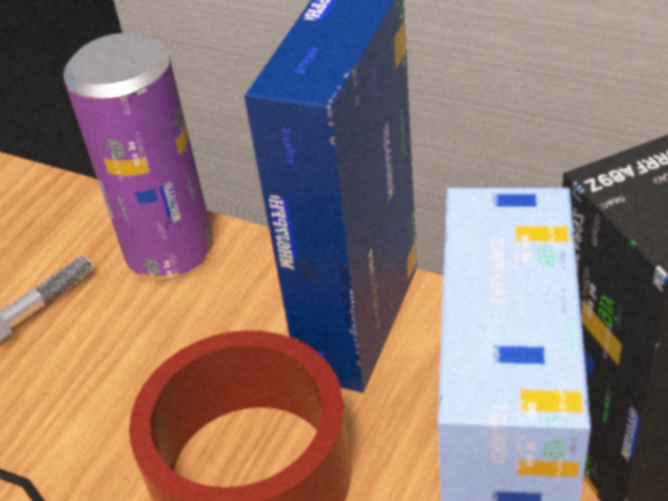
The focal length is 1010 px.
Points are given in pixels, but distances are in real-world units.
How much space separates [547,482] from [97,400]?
11.73 inches

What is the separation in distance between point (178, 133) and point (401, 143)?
0.117 metres

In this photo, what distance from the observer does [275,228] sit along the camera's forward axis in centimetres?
44.1

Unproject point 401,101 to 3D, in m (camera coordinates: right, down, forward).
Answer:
(0.031, -0.069, 0.471)

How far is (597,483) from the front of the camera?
0.446 metres

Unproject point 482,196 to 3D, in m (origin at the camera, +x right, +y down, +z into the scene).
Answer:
(0.047, -0.017, 0.326)

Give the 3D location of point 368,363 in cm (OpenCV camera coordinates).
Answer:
(1.7, 5.6, 50.2)

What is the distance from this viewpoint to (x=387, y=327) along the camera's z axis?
0.524m

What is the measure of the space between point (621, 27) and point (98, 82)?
44.2cm

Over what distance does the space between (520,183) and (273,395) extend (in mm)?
483

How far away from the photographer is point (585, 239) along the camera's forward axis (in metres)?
0.377

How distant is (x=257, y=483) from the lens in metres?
0.417

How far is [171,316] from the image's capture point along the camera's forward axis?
55.4cm

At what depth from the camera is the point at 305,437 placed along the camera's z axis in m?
0.489

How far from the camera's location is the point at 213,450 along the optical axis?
0.488 m

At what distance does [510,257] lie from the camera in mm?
305
